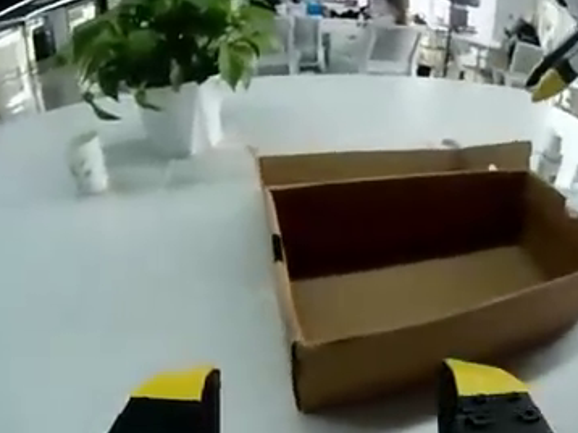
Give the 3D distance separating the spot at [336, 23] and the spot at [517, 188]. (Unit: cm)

Around 320.0 cm.

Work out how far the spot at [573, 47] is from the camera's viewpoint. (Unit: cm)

The camera is 24.5 cm from the spot at [573, 47].

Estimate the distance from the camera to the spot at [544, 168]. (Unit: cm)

It's 36.4 cm away.

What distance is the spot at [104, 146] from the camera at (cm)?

That's 63.3 cm.

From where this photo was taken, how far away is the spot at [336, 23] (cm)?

I'd estimate 292.5 cm.

